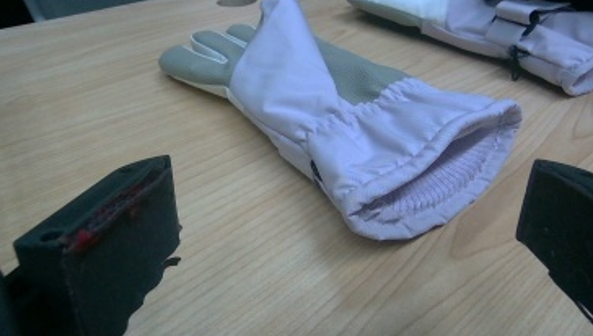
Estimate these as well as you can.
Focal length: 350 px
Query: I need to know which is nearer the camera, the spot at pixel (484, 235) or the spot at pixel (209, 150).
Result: The spot at pixel (484, 235).
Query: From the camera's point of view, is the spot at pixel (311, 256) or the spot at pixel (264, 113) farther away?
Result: The spot at pixel (264, 113).
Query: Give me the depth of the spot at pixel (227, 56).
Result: 0.242 metres.
